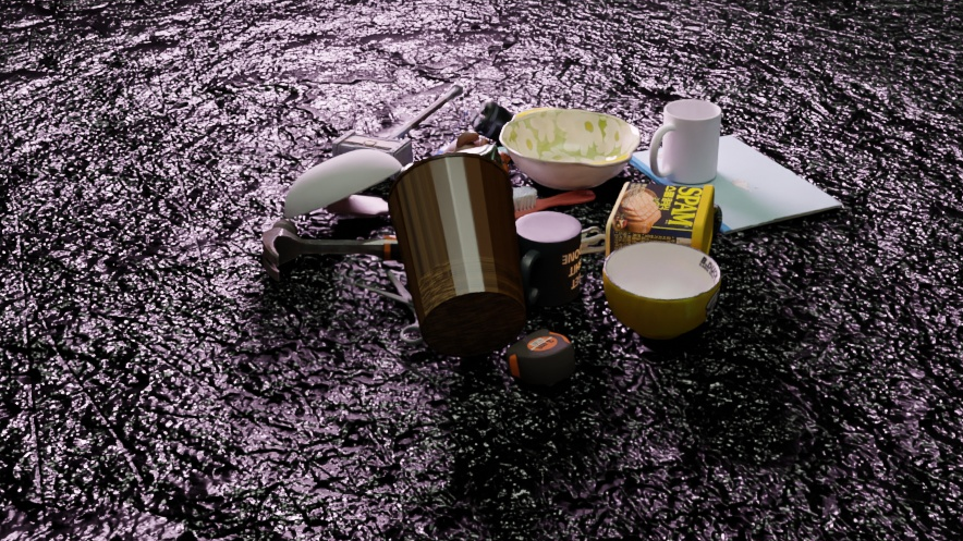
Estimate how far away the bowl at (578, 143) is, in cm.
134.7
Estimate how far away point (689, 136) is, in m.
1.273
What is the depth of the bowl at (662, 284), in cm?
100.6
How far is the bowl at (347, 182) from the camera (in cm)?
119.3
